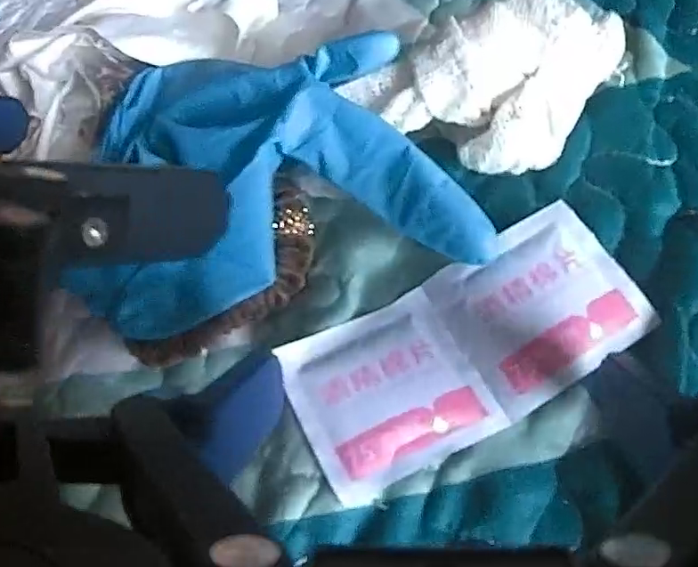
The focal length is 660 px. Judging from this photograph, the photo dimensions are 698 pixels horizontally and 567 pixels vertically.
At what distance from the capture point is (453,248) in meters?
0.185

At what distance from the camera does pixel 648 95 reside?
21.7cm

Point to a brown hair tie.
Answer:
[244,311]

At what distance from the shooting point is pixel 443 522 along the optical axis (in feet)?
0.518

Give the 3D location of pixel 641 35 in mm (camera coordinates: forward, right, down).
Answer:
(235, 117, -99)

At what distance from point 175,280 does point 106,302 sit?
0.030m

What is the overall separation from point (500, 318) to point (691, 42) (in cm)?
15.1

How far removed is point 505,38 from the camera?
185 millimetres

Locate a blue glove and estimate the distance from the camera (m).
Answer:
[282,154], 0.195 m

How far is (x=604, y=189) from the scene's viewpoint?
0.657 ft

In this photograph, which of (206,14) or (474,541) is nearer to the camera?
(474,541)

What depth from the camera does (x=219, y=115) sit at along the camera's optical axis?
0.222m

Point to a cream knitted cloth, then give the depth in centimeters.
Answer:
(510, 82), 18.8 centimeters

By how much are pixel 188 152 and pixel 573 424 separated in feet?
0.469

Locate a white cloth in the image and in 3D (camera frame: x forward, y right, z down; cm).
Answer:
[120, 44], at (25.6, -9.9, -9.7)

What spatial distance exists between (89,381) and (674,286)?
0.183 meters

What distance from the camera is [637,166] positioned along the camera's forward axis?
0.202 metres

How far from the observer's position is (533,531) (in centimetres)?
15.1

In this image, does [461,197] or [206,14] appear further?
[206,14]

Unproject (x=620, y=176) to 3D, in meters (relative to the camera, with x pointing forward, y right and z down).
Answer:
(0.201, 0.088, -0.034)

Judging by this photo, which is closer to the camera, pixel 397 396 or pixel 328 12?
pixel 397 396
